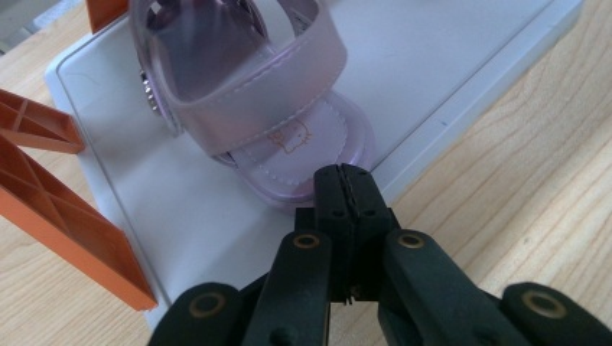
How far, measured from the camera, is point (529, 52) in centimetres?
12.9

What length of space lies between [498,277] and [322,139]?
74 millimetres

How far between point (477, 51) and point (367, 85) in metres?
0.050

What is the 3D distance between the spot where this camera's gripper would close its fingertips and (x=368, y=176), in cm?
2.6

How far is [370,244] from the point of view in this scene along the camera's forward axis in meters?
0.075

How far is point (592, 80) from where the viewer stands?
126 millimetres

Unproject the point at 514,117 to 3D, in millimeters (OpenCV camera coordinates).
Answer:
(85, -23, 127)

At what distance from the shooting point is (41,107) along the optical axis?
6.62 inches

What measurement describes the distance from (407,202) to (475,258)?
0.030 metres

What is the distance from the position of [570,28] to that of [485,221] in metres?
0.102

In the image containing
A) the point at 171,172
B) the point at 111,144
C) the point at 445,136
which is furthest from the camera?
the point at 111,144

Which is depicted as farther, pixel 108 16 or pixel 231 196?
pixel 108 16

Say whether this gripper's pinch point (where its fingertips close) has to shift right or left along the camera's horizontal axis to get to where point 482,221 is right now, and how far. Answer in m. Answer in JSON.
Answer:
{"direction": "right", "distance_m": 0.054}

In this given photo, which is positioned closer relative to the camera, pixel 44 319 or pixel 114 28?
pixel 44 319

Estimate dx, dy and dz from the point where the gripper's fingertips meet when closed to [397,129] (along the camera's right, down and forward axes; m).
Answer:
(0.028, -0.026, 0.016)

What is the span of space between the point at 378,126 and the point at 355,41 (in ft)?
0.184

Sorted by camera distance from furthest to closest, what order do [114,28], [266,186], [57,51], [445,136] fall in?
1. [57,51]
2. [114,28]
3. [445,136]
4. [266,186]

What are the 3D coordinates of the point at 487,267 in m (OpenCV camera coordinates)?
(0.061, 0.032, 0.105)

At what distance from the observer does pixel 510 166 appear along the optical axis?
11.8cm

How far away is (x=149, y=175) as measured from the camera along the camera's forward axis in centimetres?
15.6

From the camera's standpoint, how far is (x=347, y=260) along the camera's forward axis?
7.6cm

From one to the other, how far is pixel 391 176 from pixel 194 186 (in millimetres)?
88

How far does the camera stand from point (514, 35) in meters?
0.135

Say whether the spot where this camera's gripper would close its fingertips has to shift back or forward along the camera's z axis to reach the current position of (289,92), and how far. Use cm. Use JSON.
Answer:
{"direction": "back", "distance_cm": 3.4}

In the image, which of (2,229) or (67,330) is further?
(2,229)

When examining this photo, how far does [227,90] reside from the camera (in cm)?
7.5

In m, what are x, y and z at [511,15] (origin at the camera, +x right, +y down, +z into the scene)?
(0.094, -0.072, 0.141)
